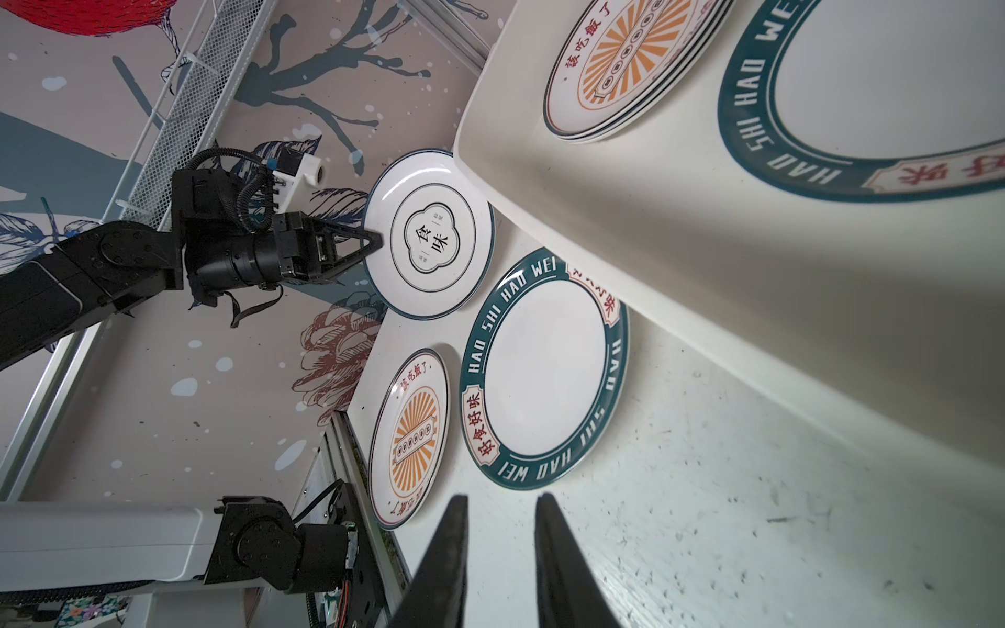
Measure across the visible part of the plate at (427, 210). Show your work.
Actual size ≈ 17.4 cm
Opposite edges: (378, 179), (471, 294)
Apparent size = √((471 - 378)² + (294 - 179)²) = 148 px
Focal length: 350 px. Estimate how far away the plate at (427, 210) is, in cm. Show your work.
Distance from the camera = focal length × actual size / apparent size = 350 × 17.4 / 148 = 41.1 cm
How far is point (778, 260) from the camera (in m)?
0.174
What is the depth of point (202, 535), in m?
0.331
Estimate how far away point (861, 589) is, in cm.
12.5
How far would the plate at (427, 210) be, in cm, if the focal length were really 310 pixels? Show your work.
Distance from the camera = focal length × actual size / apparent size = 310 × 17.4 / 148 = 36.4 cm
